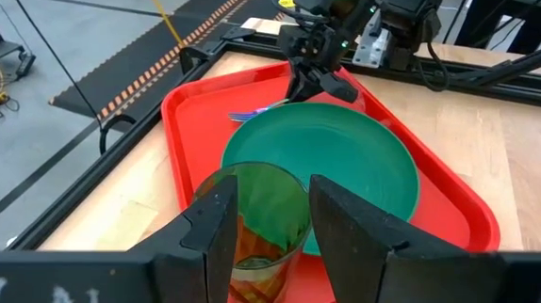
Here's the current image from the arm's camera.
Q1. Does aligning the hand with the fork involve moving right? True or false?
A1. false

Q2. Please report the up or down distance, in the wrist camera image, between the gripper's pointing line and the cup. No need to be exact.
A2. Nudge it 0.11m down.

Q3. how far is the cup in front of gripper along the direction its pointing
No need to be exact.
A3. 0.14m ahead.

